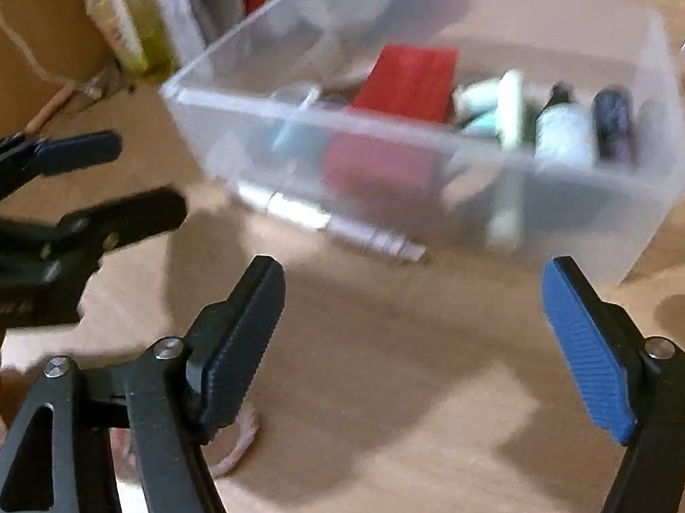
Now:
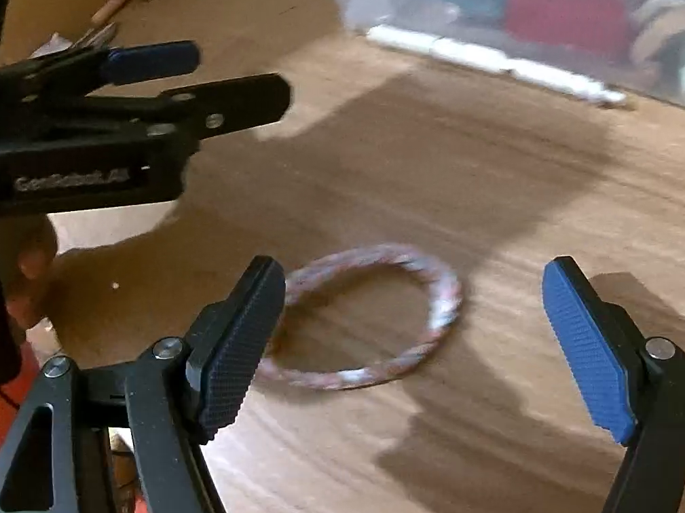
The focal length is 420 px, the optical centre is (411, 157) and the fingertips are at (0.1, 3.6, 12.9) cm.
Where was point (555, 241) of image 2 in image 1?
[342, 390]
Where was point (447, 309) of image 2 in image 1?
[249, 435]
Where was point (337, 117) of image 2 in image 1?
[192, 266]
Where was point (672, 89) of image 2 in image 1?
[478, 242]
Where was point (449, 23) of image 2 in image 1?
[288, 175]
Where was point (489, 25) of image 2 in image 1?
[315, 180]
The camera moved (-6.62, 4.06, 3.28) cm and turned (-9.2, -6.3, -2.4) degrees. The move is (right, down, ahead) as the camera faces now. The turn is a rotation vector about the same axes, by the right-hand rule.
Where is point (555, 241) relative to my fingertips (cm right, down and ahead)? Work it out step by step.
Match in image 1: (342, 390)
Lens distortion: too large to triangulate
Depth ~ 13.9 cm
Right of the camera ~ 5.1 cm
Down from the camera ~ 3.0 cm
Offset = (right, down, depth) - fingertips = (5.1, 3.0, 13.9) - (0.1, 3.6, 12.9) = (5.0, -0.6, 1.0) cm
Would closing now pinch that exact spot? maybe
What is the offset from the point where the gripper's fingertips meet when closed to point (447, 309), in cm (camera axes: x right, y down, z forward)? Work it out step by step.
Match in image 1: (249, 435)
Lens distortion: too large to triangulate
Depth ~ 12.7 cm
Right of the camera ~ 1.1 cm
Down from the camera ~ 4.8 cm
Offset = (right, down, depth) - fingertips = (1.1, 4.8, 12.7) - (0.1, 3.6, 12.9) = (1.0, 1.2, -0.2) cm
Would closing now pinch that exact spot? maybe
